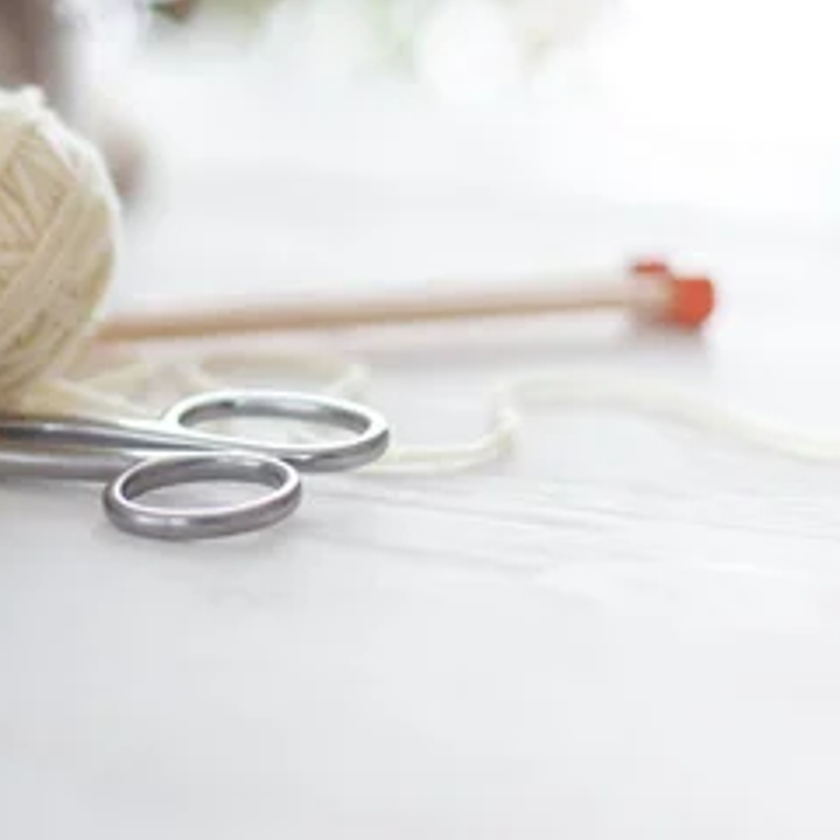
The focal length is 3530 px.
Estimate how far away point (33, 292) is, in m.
0.696
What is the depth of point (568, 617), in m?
0.624
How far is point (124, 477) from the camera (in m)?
0.666
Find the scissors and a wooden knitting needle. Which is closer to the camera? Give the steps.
Scissors: pixel (127, 453), depth ≈ 68.1 cm
Wooden knitting needle: pixel (439, 306), depth ≈ 78.8 cm
Depths: 68.1 < 78.8
Closer: scissors
